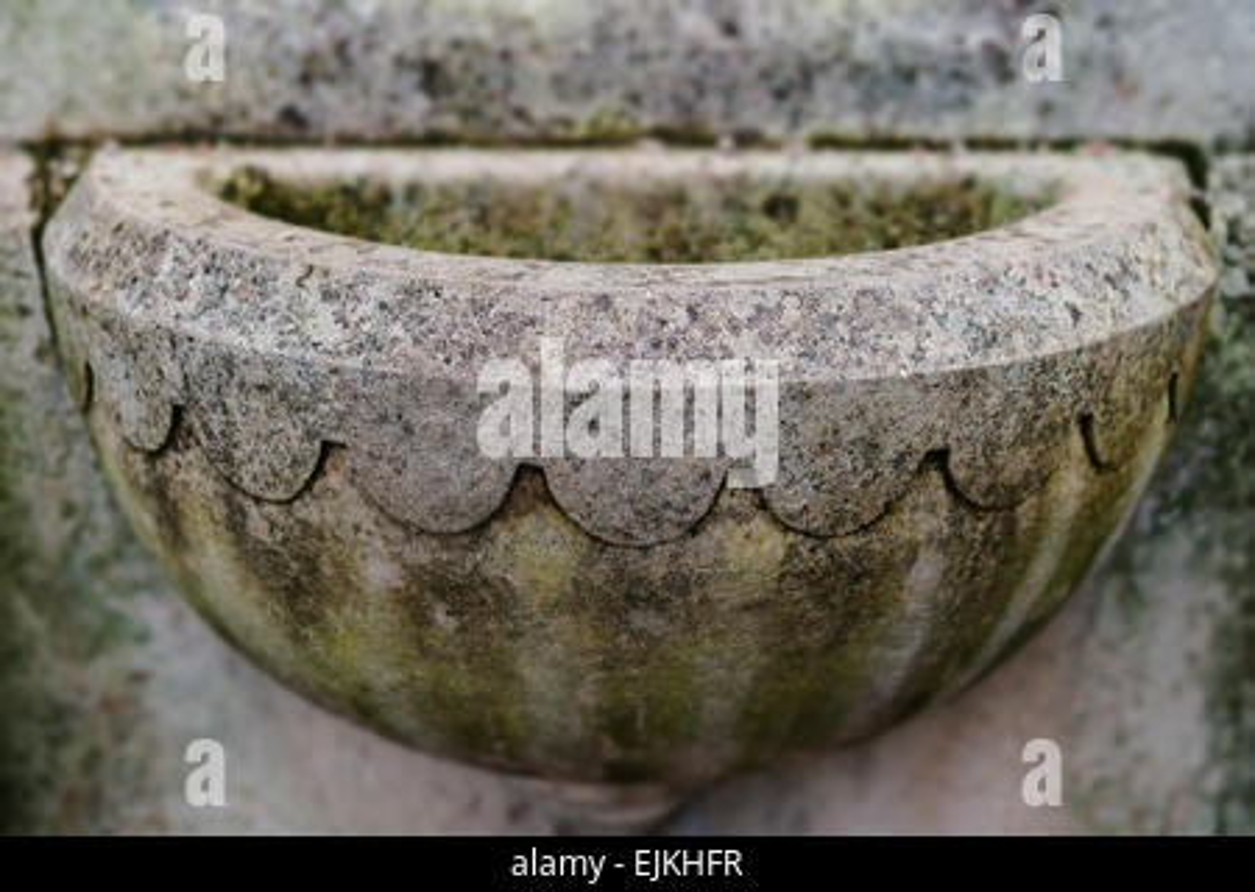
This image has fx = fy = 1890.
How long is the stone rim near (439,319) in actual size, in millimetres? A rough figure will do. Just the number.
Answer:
488
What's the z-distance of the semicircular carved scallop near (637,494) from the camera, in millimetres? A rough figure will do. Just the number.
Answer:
791
